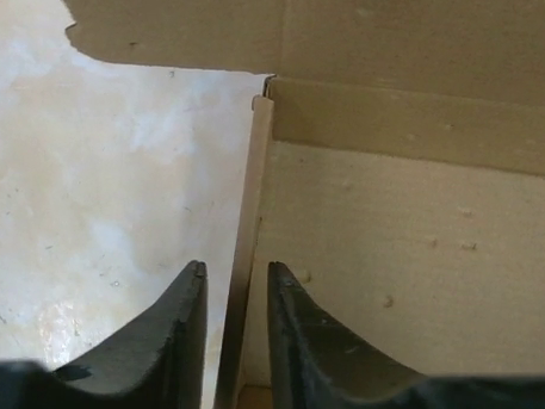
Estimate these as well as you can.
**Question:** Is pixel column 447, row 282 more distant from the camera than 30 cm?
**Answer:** No

